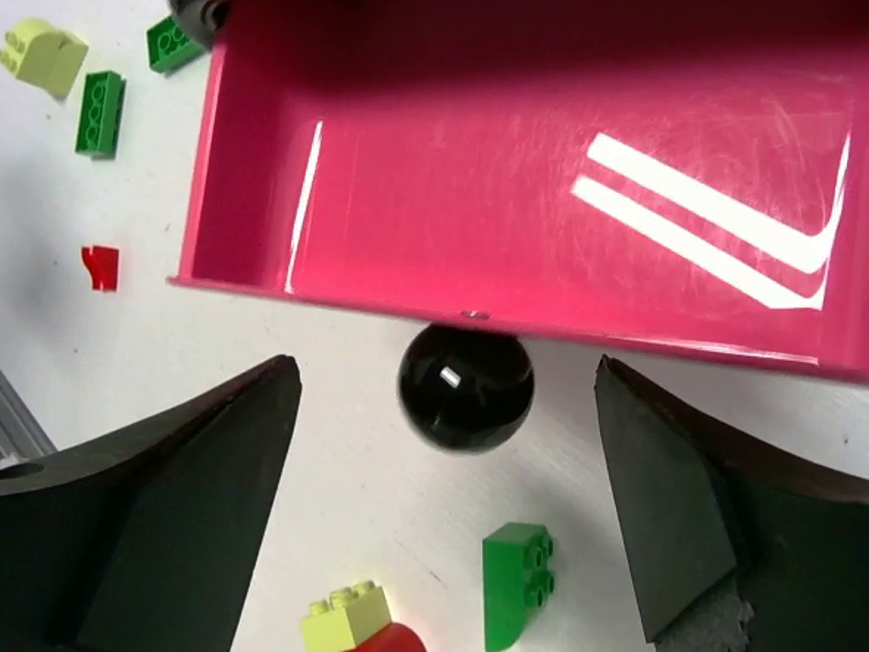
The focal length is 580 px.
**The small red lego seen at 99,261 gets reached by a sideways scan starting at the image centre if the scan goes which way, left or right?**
Left

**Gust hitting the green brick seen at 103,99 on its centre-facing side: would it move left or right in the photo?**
Left

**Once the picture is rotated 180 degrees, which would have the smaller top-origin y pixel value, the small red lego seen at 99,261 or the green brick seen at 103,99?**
The small red lego

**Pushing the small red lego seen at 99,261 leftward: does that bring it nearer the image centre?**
No

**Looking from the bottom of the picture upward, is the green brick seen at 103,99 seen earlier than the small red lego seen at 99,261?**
No

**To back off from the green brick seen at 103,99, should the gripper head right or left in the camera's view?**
Right

